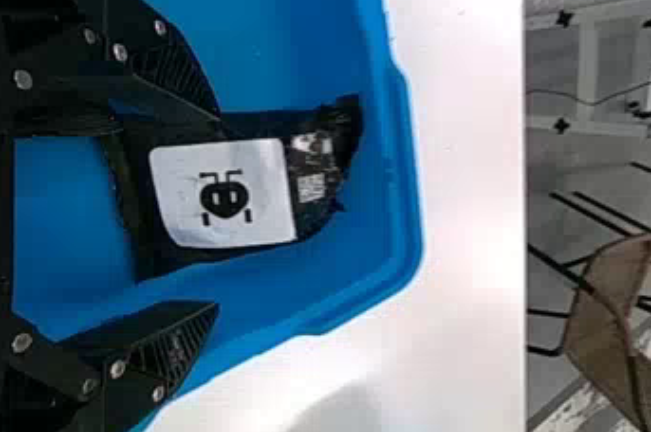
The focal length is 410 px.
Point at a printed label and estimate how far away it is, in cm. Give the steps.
Pixel: (221, 179)
Endpoints: (157, 200), (288, 189)
Size in pixels = √((288 − 157)² + (200 − 189)²) = 131 px
Physical size ≈ 6.5 cm
Distance from the camera = focal length × physical size / size in pixels = 410 × 6.5 / 131 = 20.3 cm
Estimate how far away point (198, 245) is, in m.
0.210
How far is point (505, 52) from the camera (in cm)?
34.4
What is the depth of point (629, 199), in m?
2.194
